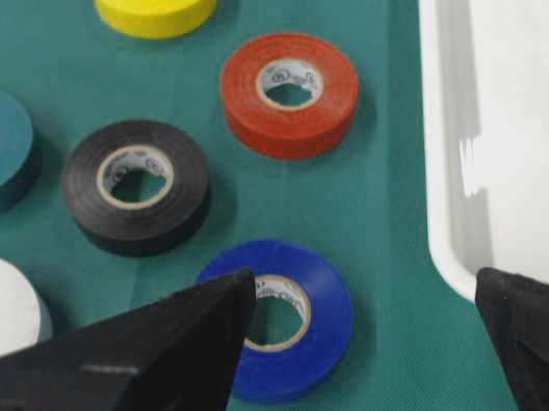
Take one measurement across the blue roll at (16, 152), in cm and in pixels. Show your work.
Physical span ≈ 5.3 cm
Edge pixels: (16, 101), (16, 201)
Span in pixels = 201 - 101 = 100 px
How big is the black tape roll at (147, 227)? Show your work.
Physical span ≈ 6.9 cm
Edge pixels: (62, 187), (207, 187)
Span in pixels = 207 - 62 = 145 px
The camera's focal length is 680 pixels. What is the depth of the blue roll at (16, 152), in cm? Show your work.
Distance from the camera = focal length · physical span / span in pixels = 680 · 5.3 / 100 = 36.0 cm
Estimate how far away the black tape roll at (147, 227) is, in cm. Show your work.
Distance from the camera = focal length · physical span / span in pixels = 680 · 6.9 / 145 = 32.4 cm
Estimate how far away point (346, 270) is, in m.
0.337
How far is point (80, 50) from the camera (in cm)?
38.6
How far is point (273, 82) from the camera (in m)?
0.381
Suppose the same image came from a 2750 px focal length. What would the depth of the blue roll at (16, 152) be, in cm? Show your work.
Distance from the camera = focal length · physical span / span in pixels = 2750 · 5.3 / 100 = 145.8 cm
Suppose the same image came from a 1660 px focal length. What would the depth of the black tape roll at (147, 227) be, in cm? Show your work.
Distance from the camera = focal length · physical span / span in pixels = 1660 · 6.9 / 145 = 79.0 cm
